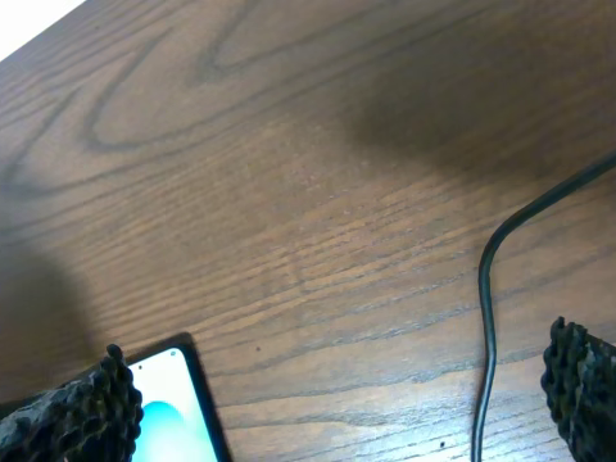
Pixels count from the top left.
(1) How far off is the spot at pixel [209, 51] from whoever took this picture? Measure in centimetres. Return JSON.
Solution: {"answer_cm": 27.9}
(2) Say whether the spot at pixel [538, 395] is located less than 9.1 cm from the camera that shot this. Return JSON.
Solution: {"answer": false}
(3) Which is the far one, the spot at pixel [266, 57] or the spot at pixel [537, 433]? Return JSON.
Solution: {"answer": "spot at pixel [266, 57]"}
